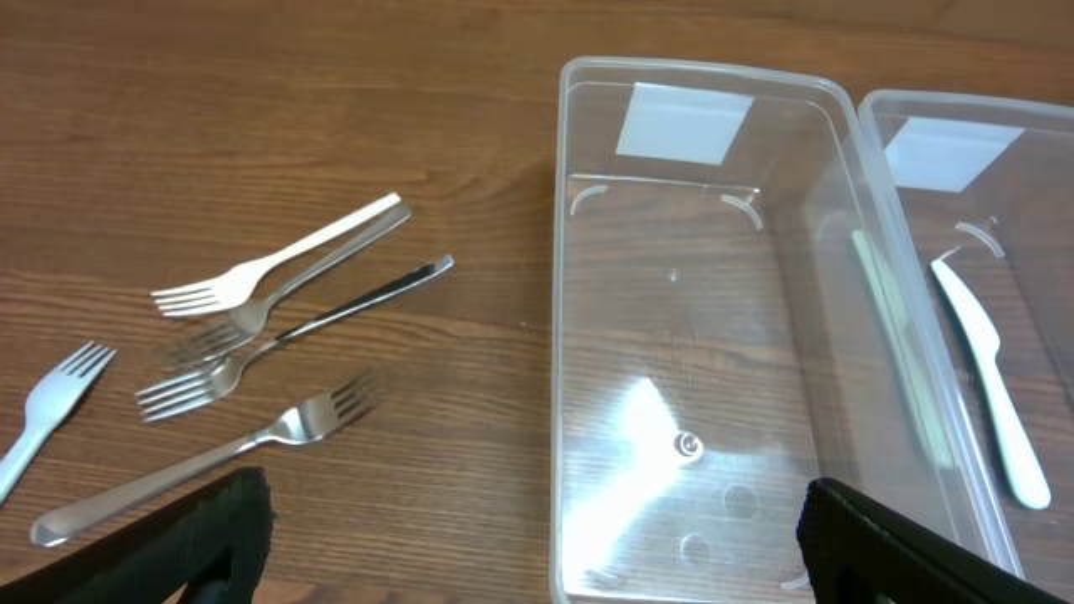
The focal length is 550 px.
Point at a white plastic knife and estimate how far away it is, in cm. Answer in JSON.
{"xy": [1016, 450], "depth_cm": 33.4}
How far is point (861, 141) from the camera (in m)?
0.322
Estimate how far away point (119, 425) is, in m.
0.308
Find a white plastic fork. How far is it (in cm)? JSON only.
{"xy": [222, 292], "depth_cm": 34.8}
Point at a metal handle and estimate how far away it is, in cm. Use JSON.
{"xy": [57, 525], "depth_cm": 28.2}
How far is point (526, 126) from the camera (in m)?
0.443
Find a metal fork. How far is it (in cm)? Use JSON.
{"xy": [311, 420], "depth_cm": 31.5}
